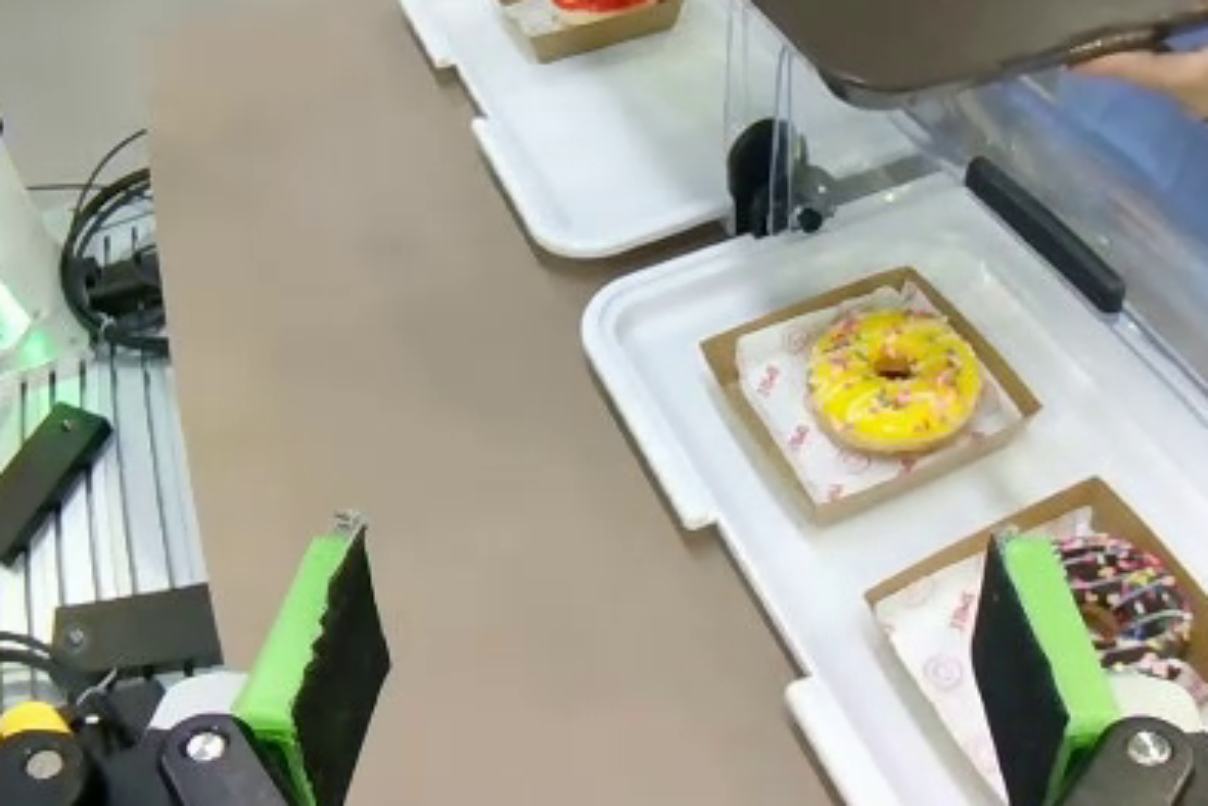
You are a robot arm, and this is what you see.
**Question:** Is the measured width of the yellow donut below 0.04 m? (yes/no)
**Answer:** No.

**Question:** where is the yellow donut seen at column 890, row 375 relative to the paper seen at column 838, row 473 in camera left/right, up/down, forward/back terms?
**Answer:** Right by 0.031 m; up by 0.050 m; forward by 0.015 m.

